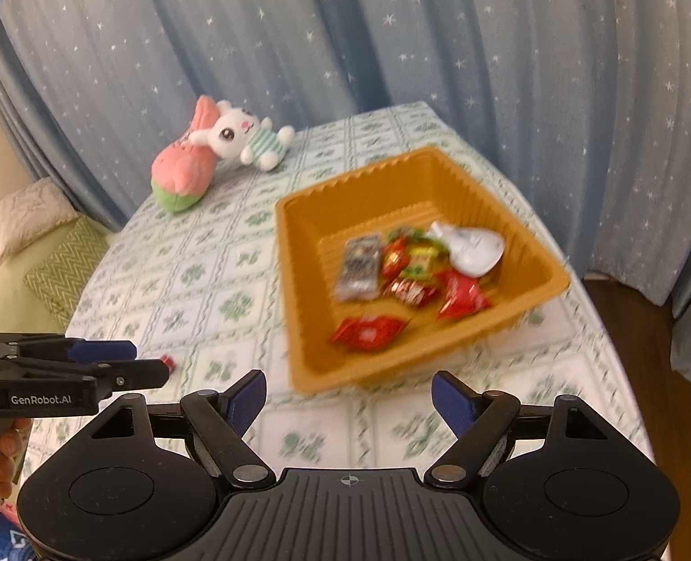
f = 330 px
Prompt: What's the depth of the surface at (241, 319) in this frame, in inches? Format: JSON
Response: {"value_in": 14.8}

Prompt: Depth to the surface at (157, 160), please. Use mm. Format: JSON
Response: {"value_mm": 595}

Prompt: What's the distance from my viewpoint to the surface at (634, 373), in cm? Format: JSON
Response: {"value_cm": 78.5}

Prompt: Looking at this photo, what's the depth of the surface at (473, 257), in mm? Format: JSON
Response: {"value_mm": 280}

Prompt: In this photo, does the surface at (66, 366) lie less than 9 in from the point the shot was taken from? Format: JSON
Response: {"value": true}

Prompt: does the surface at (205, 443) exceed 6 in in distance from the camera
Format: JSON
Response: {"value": false}

